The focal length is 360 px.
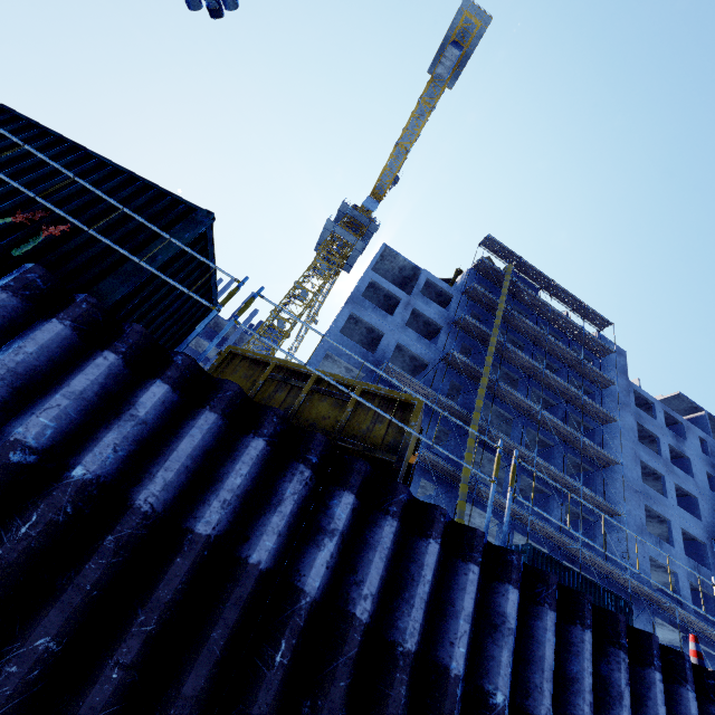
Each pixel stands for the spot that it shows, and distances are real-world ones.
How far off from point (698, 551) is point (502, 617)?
40.4 metres

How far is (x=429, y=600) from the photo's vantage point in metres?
3.36

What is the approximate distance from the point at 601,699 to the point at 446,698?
1962 mm

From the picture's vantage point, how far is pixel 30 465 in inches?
105

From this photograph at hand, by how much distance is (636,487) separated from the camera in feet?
95.8

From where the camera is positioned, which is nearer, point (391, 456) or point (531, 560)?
point (391, 456)

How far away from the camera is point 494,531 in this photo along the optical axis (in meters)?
25.2

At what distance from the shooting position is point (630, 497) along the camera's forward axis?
93.1ft

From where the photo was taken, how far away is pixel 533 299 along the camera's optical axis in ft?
110

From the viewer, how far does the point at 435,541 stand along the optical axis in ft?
11.7

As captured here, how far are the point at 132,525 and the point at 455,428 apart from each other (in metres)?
23.7

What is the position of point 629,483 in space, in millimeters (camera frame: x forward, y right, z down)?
(29125, 22162, 10239)

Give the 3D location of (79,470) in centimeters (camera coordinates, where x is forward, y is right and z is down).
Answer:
(269, -209, 85)

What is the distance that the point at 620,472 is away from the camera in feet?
96.1

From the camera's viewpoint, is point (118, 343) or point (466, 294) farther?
point (466, 294)

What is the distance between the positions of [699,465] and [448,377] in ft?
94.2

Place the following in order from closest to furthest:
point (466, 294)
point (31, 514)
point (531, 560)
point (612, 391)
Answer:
point (31, 514), point (531, 560), point (466, 294), point (612, 391)

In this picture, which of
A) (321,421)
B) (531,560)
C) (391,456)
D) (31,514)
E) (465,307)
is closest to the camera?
(31,514)

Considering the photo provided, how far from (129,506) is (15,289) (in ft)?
6.96

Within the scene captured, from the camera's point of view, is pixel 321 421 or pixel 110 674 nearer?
pixel 110 674

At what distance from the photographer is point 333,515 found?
3293 mm

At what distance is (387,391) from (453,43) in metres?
45.2

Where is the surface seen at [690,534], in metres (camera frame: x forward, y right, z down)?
(29.45, 27.47, 14.59)
